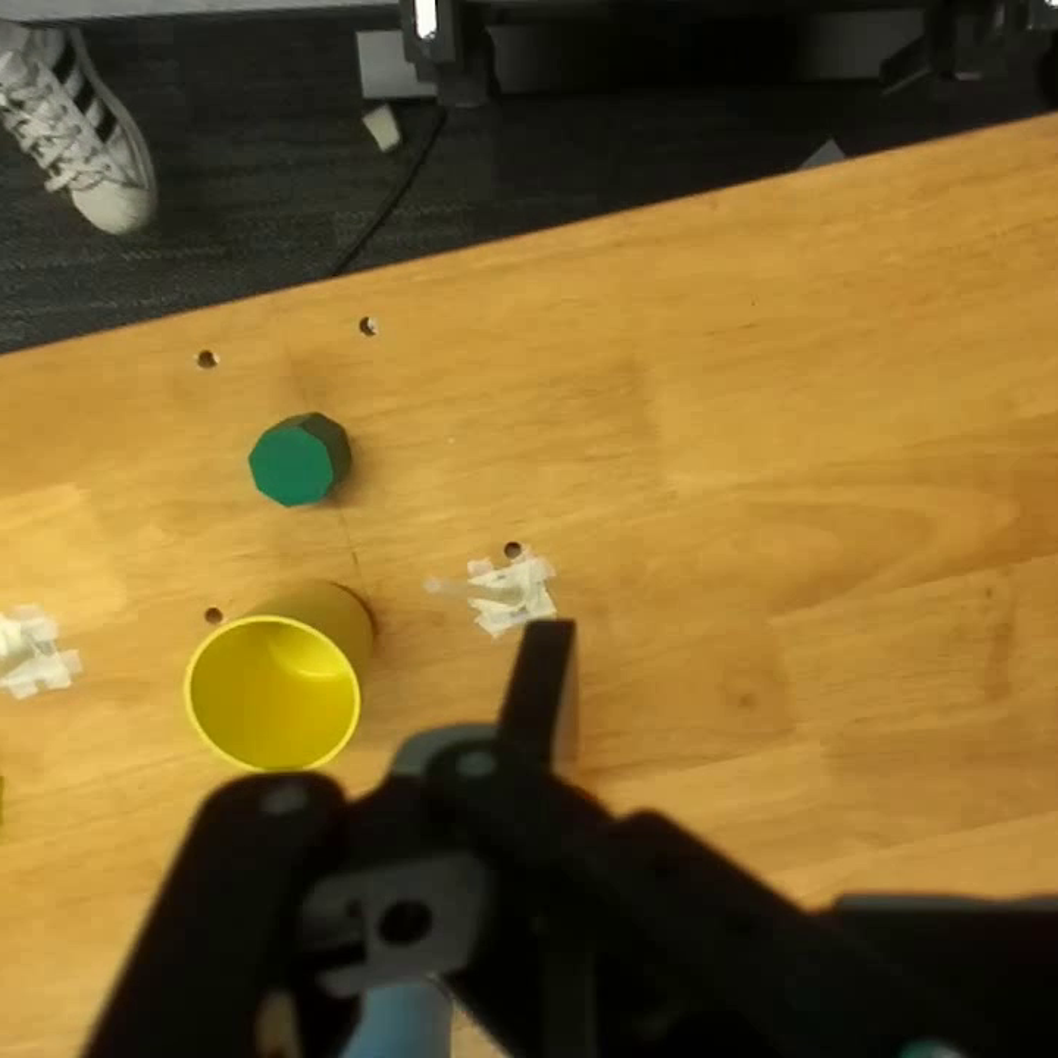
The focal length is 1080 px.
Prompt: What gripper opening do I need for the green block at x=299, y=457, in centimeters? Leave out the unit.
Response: 4.6

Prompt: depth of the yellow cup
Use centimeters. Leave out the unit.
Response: 54.5

